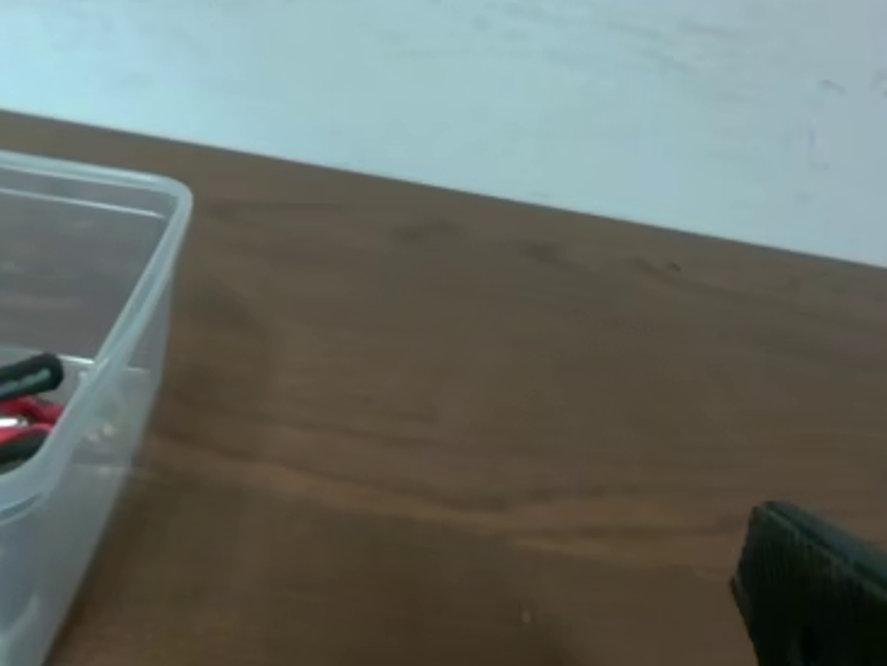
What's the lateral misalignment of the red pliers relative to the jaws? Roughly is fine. 5 inches to the left
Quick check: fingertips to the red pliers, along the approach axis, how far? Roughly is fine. roughly 7 inches
